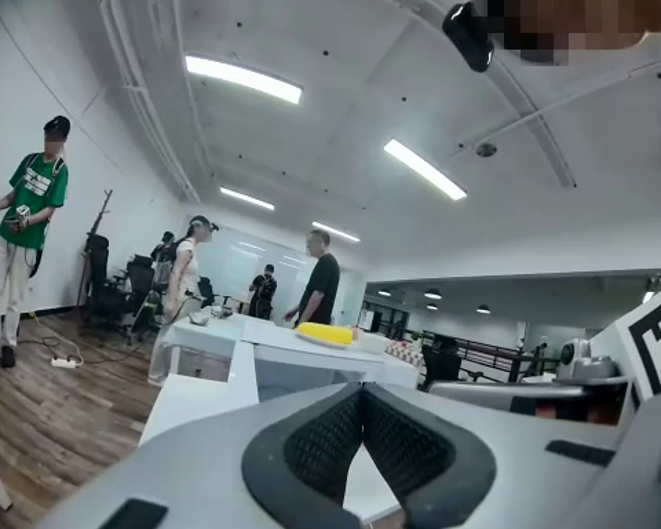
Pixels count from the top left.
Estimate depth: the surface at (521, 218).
I'd say 2424mm.
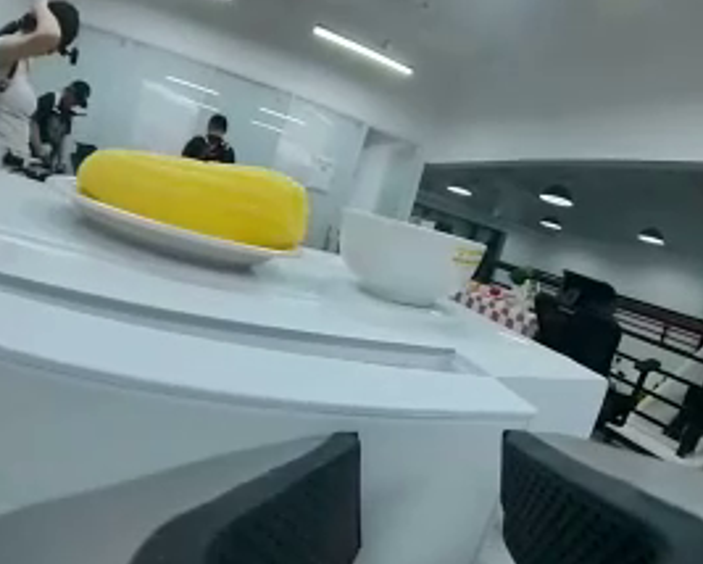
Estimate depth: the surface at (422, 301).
I'd say 240mm.
